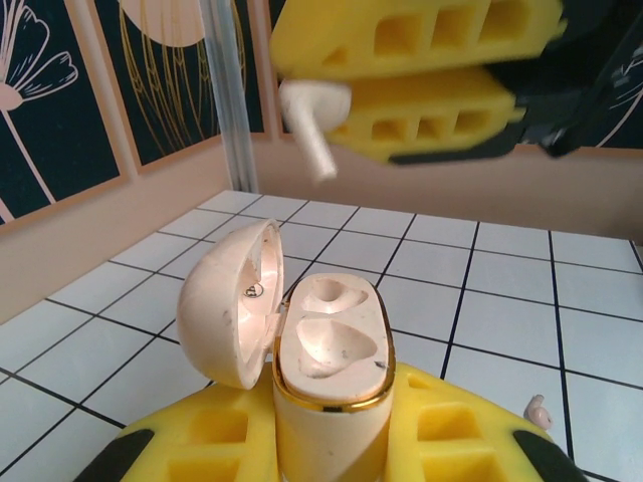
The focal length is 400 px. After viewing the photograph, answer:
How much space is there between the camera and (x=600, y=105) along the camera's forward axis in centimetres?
12.2

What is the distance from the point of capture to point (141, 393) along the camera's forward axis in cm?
37.1

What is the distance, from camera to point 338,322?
8.1cm

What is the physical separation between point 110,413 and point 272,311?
1.125 ft

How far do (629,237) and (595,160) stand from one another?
137mm

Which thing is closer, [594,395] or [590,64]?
[590,64]

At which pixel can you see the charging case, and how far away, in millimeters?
[324,443], 65 millimeters

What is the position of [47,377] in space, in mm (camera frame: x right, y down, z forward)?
(-273, 135, 396)

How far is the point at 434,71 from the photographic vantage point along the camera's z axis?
11.3 centimetres

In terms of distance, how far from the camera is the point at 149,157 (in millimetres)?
644

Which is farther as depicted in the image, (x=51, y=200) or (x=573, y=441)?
(x=51, y=200)

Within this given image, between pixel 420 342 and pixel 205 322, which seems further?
pixel 420 342

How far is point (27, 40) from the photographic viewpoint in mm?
461

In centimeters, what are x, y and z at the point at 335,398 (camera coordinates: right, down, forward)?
(0.2, 2.4, 6.2)

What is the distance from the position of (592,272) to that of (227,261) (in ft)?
1.81

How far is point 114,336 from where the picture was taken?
44.4 centimetres

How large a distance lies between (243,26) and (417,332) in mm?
618

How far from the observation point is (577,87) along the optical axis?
0.356ft
